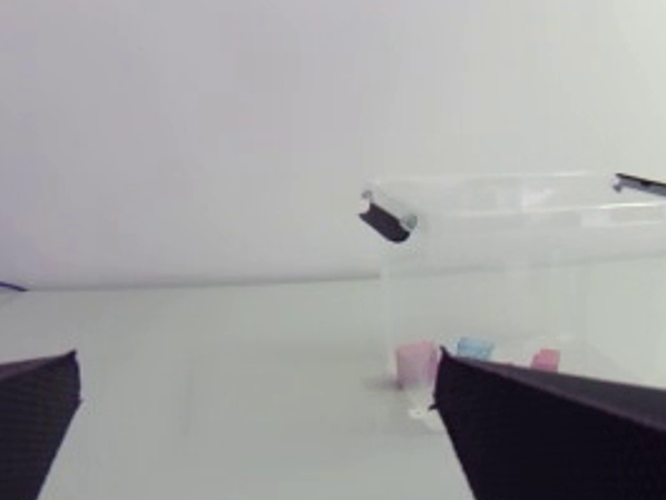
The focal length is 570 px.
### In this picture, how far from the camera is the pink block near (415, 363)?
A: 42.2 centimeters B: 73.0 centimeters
A

